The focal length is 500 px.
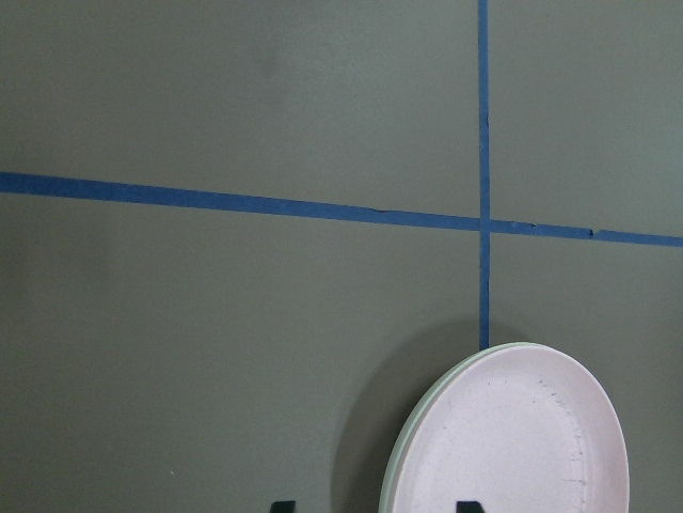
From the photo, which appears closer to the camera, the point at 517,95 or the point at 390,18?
the point at 390,18

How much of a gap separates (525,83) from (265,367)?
1.005 feet

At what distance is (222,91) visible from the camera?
294 mm

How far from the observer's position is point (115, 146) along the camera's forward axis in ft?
0.877

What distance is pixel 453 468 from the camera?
1.131ft

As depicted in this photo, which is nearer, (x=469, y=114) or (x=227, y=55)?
(x=227, y=55)

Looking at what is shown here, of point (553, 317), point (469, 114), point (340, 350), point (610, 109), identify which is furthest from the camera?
point (610, 109)

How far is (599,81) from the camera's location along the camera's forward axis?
0.450m

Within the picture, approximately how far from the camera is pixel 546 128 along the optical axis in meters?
0.418

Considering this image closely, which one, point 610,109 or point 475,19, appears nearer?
point 475,19

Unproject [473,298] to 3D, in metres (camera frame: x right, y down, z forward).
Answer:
(0.100, 0.030, 0.377)

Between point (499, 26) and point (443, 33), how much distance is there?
0.198 feet

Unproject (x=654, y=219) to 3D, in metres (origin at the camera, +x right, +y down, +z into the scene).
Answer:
(0.305, -0.039, 0.483)

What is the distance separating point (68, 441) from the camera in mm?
254

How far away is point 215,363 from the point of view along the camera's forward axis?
288mm

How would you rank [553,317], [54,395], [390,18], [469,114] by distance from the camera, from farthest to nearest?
[553,317] > [469,114] > [390,18] > [54,395]

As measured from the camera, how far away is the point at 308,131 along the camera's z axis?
1.045 feet

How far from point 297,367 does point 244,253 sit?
0.256ft

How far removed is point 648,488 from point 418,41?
0.456 metres

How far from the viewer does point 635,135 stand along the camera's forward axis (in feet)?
1.552

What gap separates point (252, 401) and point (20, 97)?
0.669 feet

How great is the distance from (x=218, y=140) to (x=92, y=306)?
0.115 meters

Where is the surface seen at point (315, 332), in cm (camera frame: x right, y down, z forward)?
(-1.7, 4.7, 31.7)
